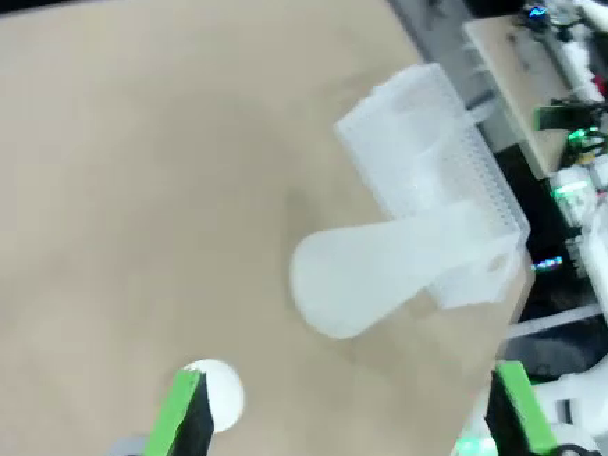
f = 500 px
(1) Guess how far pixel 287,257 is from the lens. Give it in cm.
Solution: 46 centimetres
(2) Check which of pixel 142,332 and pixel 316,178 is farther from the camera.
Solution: Pixel 316,178
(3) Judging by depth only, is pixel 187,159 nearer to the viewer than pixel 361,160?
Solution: Yes
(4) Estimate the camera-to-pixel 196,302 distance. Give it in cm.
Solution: 37 centimetres
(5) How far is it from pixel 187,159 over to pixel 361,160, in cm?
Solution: 24 centimetres
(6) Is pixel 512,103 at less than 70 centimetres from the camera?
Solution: No
